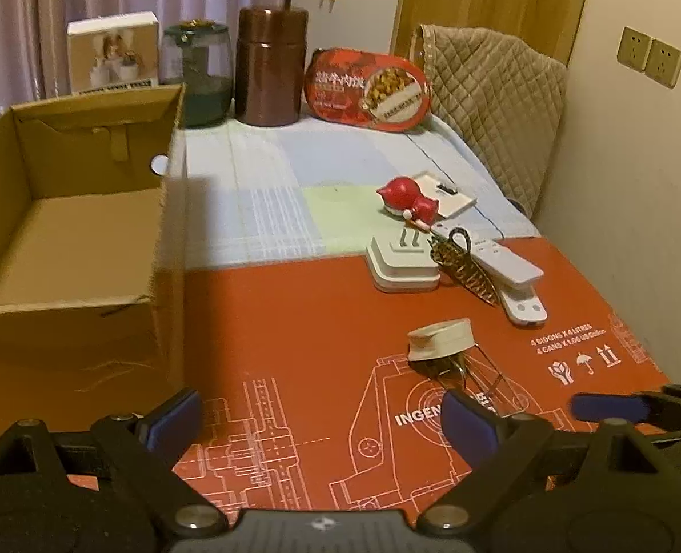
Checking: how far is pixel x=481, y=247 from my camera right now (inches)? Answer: Around 16.4 inches
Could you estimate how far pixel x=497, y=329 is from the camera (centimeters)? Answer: Around 37.2 centimeters
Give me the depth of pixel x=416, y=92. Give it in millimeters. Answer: Around 658 millimeters
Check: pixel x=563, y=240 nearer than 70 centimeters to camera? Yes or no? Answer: No
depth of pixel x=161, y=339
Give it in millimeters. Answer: Around 189 millimeters
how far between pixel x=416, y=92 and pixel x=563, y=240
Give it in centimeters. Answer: Around 62.1 centimeters
